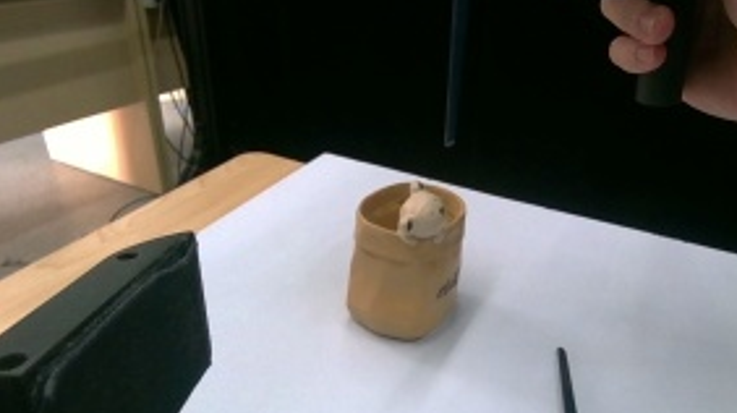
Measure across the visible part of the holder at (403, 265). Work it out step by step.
Actual size ≈ 6.7 cm
Edge pixels: (353, 254), (457, 266)
Size in pixels = √((457 - 353)² + (266 - 254)²) = 105 px
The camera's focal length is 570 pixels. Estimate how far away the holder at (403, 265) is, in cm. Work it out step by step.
Depth = focal length · actual size / size in pixels = 570 · 6.7 / 105 = 36.4 cm
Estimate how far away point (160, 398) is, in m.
0.078
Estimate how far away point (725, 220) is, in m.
0.901
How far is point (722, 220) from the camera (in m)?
0.904
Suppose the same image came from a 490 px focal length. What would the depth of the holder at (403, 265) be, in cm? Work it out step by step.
Depth = focal length · actual size / size in pixels = 490 · 6.7 / 105 = 31.3 cm
